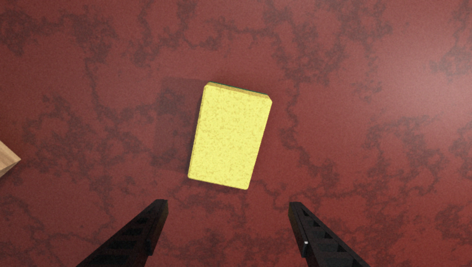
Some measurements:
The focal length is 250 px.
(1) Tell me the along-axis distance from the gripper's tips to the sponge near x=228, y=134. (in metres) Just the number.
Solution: 0.103
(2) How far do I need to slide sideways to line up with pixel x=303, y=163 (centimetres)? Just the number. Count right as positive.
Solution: +7.4
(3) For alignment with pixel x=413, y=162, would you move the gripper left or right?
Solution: right
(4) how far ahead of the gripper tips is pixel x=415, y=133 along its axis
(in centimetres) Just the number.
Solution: 12.9
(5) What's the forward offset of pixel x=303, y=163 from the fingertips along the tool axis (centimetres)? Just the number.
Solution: 13.0
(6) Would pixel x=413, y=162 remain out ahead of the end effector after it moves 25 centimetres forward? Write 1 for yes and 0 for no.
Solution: 0
